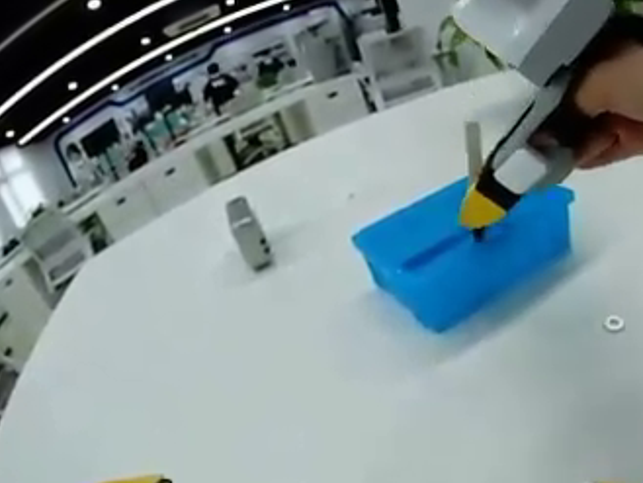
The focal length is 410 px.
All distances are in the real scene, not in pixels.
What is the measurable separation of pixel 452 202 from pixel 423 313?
0.149 metres

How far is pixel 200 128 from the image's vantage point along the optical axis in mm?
5194

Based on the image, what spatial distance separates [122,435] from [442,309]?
322mm

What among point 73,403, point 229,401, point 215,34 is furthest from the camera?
point 215,34

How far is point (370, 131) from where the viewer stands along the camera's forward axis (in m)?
0.942

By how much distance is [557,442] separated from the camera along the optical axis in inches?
7.05

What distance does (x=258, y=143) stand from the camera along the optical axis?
17.027ft

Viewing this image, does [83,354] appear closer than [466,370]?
No

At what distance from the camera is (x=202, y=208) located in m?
0.932

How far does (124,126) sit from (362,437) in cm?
577.5

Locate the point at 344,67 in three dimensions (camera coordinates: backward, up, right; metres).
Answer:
(-3.306, 1.489, 0.160)

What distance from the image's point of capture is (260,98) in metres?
4.689

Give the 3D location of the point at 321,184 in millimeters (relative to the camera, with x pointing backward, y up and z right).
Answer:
(-728, 100, -1)

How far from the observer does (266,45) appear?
4976mm

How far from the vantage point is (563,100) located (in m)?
0.171

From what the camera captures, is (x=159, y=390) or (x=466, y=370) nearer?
(x=466, y=370)

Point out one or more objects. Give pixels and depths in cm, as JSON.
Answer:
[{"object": "loose washer", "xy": [614, 321], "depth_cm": 22.9}]

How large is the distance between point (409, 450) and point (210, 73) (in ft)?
18.316
